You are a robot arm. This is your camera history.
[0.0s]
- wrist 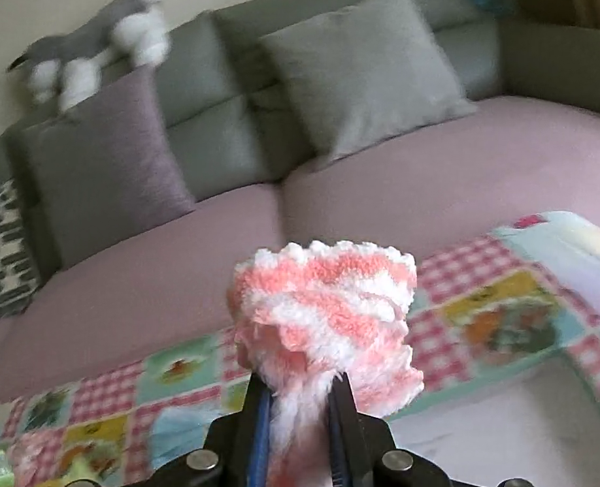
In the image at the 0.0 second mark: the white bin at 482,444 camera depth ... 0.25 m
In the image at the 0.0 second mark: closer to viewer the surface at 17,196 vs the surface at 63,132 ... The surface at 63,132
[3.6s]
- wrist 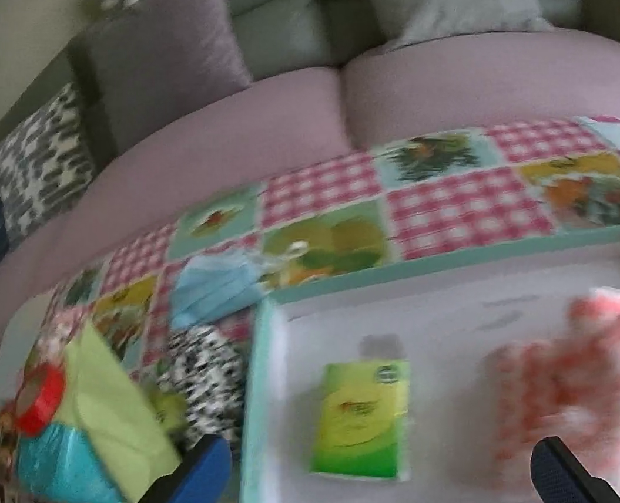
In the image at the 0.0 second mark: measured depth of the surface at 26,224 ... 1.04 m
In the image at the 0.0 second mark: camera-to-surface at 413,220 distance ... 0.58 m
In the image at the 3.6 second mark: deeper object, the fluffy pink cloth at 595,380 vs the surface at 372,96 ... The surface at 372,96
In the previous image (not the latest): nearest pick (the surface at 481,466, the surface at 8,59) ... The surface at 481,466
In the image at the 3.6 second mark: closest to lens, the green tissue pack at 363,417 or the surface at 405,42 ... The green tissue pack at 363,417
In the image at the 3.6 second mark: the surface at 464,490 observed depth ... 0.14 m
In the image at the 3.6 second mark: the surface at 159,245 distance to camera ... 0.42 m
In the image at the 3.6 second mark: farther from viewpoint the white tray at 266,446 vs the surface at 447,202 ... The surface at 447,202
